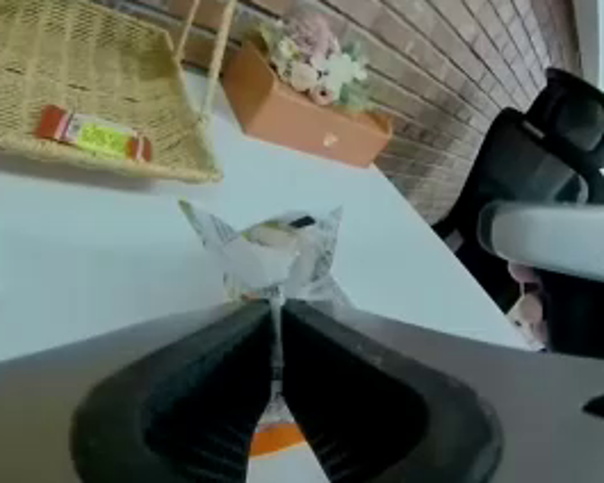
the spot at (559, 347) or the crinkled packet at (272, 244) nearer camera:
crinkled packet at (272, 244)
range to the spot at (477, 167) (millimetres):
1016
camera range to the spot at (105, 192) (millimetres):
225
the spot at (229, 438) distance to camera (millimetres):
98
viewer distance to the spot at (121, 347) (millimetres):
77
